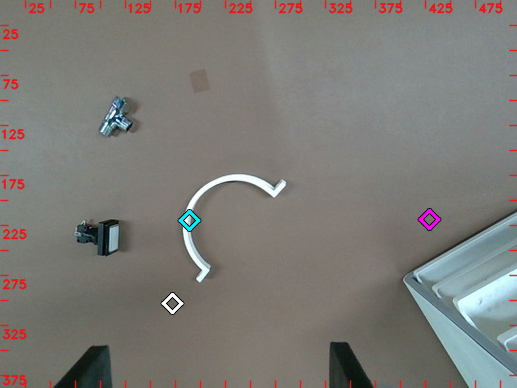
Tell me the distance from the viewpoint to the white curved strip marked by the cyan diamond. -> 0.551 metres.
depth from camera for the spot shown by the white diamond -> 0.577 metres.
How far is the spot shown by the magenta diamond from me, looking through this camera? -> 0.570 metres.
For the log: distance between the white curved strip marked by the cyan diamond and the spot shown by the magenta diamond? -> 0.364 metres.
